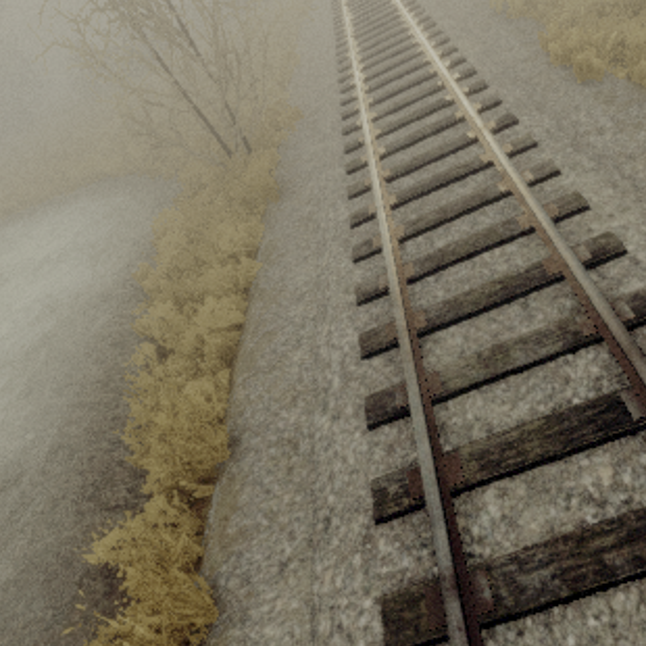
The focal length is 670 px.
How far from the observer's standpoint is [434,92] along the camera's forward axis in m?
11.7

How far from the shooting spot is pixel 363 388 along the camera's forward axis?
5797mm

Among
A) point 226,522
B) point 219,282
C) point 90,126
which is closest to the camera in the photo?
point 226,522

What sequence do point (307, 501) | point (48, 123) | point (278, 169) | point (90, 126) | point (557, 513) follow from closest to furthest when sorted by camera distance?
point (557, 513) → point (307, 501) → point (278, 169) → point (90, 126) → point (48, 123)

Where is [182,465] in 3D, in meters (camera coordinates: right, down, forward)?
(-1.40, 1.47, 6.78)

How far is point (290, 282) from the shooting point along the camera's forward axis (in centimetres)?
863

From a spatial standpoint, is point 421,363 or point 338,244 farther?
point 338,244

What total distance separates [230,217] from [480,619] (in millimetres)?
9713

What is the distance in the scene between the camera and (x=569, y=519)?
12.3 feet

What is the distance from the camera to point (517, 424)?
15.0ft

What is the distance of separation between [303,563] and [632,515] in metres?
2.31

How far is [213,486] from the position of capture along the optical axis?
248 inches

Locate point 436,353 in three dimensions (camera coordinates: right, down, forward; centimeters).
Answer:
(100, 28, 571)

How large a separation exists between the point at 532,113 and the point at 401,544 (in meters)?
6.86

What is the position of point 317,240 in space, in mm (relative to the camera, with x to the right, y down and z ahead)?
(-34, -1082, 9289)

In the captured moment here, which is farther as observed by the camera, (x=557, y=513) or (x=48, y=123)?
(x=48, y=123)

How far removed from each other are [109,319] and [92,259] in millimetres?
4300

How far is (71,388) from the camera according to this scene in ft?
35.1

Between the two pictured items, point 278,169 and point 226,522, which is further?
point 278,169

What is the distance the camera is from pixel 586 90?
9.21m

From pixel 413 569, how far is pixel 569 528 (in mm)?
992

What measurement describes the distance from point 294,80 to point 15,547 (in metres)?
14.7

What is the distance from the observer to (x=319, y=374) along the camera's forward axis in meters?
6.52
